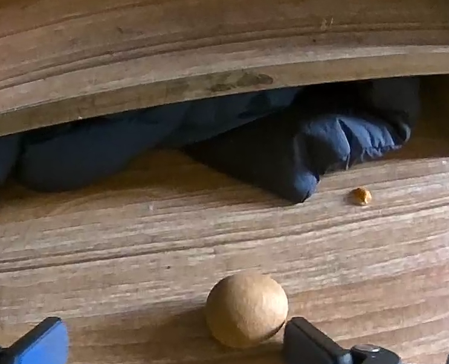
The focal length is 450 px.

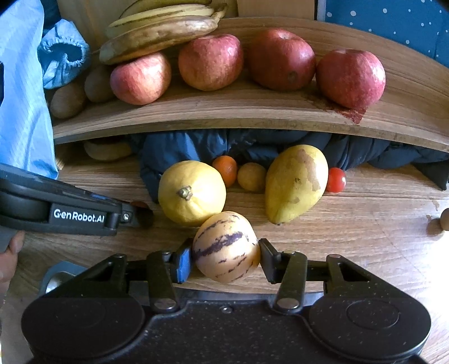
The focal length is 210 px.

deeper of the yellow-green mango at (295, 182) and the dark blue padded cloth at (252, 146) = the dark blue padded cloth
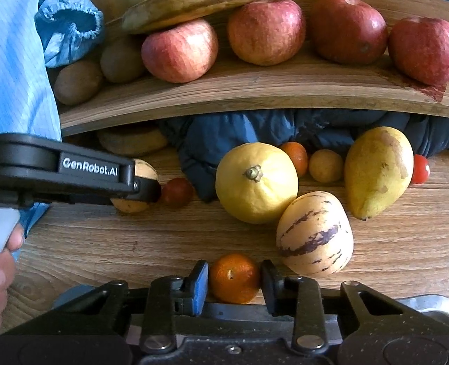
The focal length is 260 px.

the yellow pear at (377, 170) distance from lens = 6 inches
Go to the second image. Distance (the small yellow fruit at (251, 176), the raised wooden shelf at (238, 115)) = 2 inches
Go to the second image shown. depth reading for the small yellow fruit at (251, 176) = 7 inches
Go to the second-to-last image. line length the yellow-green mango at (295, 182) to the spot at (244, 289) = 4 inches
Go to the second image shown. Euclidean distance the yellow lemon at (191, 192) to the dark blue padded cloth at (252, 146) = 3 inches
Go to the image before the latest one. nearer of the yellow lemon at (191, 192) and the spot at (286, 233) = the yellow lemon at (191, 192)
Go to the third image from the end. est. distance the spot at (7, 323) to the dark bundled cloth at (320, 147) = 6 inches
